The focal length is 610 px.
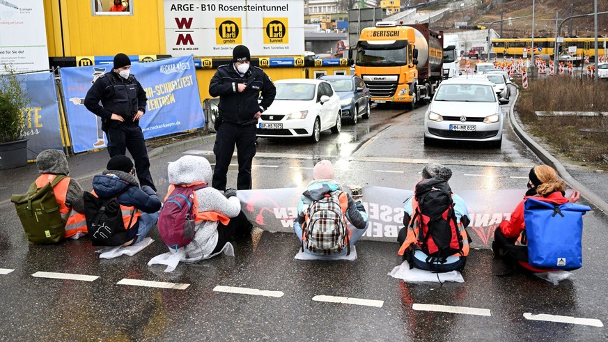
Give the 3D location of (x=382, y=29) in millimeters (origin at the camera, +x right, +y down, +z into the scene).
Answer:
(3430, -6218, 26719)

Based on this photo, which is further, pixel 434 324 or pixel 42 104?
pixel 42 104

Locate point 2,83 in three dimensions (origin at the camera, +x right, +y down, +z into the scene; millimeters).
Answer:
(-5573, -1609, 11227)

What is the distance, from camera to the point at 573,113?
19422 millimetres

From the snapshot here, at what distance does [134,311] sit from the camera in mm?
4844

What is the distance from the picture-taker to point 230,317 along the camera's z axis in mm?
4707

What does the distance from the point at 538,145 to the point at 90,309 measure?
11222 mm

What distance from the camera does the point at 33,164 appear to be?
11.5m

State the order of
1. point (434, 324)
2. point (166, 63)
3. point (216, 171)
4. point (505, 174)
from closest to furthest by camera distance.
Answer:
point (434, 324) → point (216, 171) → point (505, 174) → point (166, 63)

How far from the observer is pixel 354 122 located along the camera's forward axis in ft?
64.2

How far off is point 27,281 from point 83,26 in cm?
1404

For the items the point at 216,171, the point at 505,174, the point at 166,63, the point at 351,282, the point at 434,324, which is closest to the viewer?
the point at 434,324

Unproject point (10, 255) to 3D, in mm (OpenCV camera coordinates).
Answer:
(-3063, 880, 6348)

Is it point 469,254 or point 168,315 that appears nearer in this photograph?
point 168,315

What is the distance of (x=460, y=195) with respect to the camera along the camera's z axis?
657 centimetres

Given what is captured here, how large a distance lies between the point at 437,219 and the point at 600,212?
371 centimetres

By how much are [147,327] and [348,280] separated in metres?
1.84

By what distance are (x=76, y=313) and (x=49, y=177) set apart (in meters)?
2.18

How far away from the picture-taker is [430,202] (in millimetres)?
5328

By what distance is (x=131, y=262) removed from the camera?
6027mm

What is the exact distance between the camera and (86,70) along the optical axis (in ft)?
42.0

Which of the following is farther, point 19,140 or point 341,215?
point 19,140

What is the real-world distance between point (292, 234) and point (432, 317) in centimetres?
252
